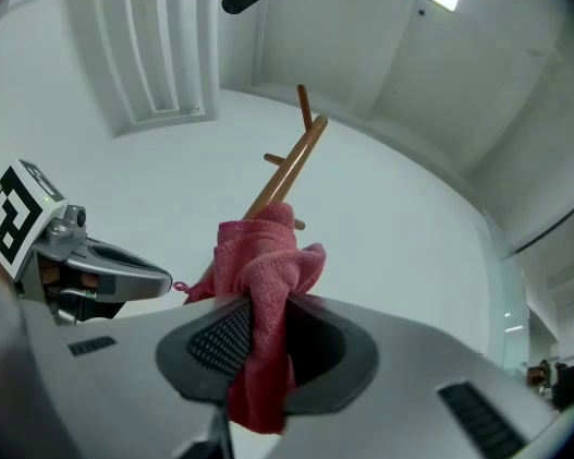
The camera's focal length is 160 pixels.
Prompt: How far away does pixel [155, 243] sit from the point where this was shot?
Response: 29.1 cm.

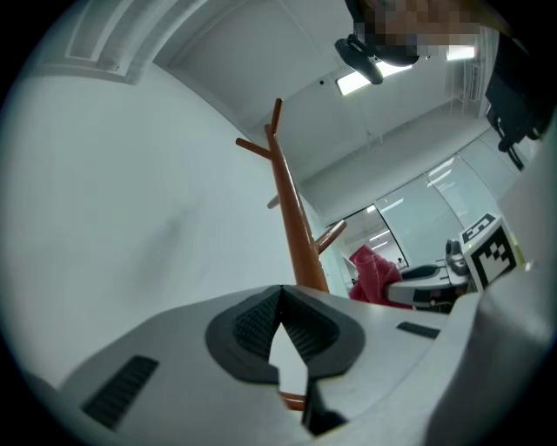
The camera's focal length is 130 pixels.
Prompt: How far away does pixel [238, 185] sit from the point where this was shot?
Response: 61.8 cm.

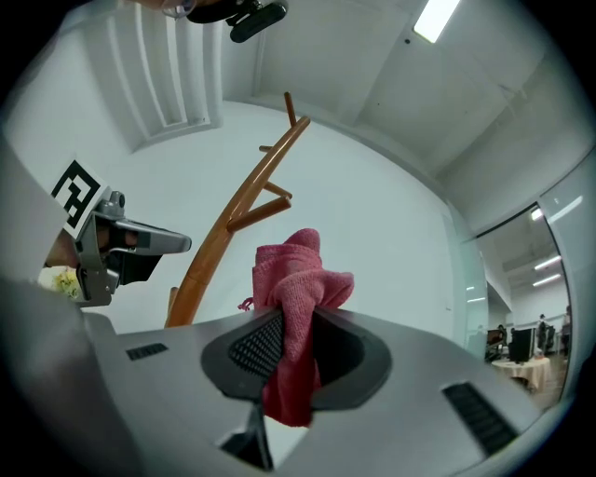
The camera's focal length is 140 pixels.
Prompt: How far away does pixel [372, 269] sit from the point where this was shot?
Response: 53.7 cm.

